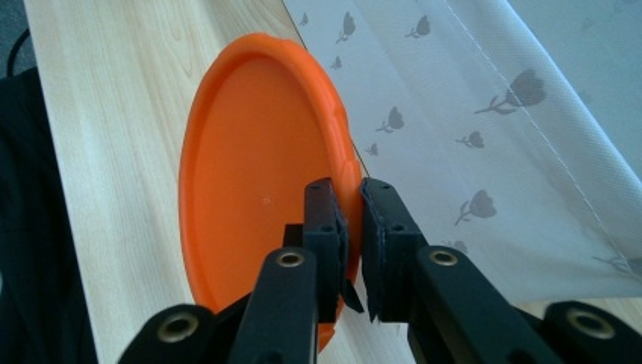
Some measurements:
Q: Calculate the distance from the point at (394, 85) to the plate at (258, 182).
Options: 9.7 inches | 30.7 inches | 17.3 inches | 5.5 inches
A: 5.5 inches
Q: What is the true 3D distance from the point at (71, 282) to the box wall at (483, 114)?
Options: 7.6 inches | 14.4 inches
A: 14.4 inches
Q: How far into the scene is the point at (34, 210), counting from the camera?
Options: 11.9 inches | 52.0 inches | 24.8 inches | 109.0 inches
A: 11.9 inches
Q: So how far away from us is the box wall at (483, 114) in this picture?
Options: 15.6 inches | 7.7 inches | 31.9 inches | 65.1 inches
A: 7.7 inches
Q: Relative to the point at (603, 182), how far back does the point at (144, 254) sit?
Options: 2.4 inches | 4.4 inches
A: 4.4 inches
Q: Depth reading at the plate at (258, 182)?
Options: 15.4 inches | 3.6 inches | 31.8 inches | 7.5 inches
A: 7.5 inches
